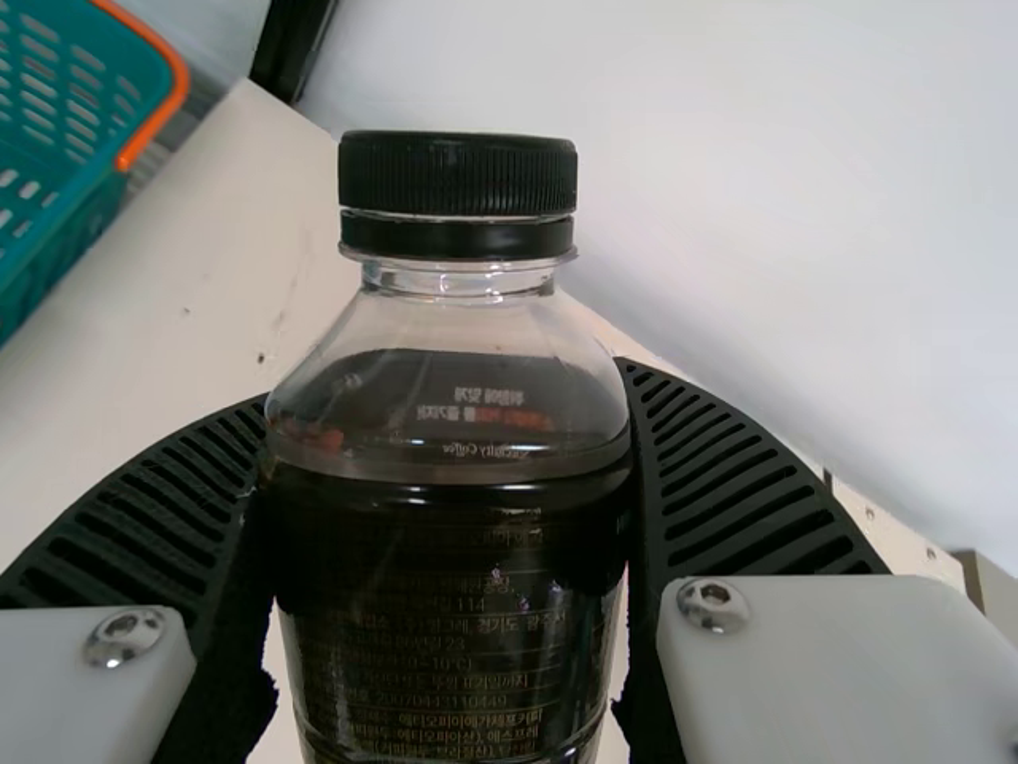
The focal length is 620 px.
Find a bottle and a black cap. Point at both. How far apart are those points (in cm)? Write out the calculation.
Bottle: at (442, 502), depth ≈ 8.2 cm
Black cap: at (433, 175), depth ≈ 8.7 cm
Gap across the image ≈ 4.5 cm
Depth gap = 8.7 − 8.2 = 0.5 cm
Total distance = √(gap across the image² + depth gap²) = √(4.5² + 0.5²) = 4.5 cm
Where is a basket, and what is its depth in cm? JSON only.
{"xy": [93, 83], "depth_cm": 47.2}
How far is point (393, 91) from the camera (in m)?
0.561
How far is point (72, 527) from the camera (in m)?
0.082
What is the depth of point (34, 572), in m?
0.076
